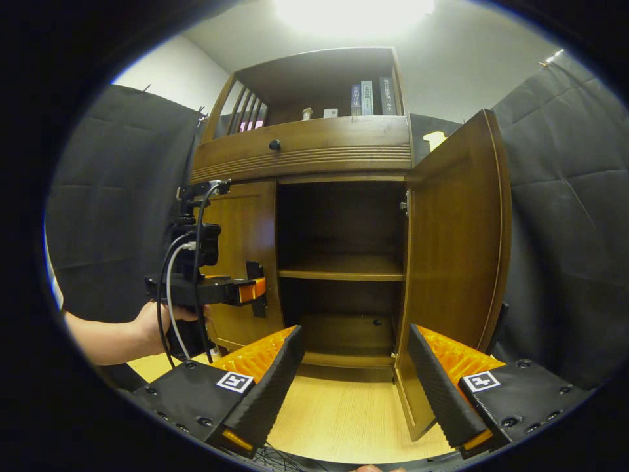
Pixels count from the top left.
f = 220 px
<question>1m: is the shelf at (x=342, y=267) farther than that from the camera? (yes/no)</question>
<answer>no</answer>
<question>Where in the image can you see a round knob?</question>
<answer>(x=274, y=145)</answer>
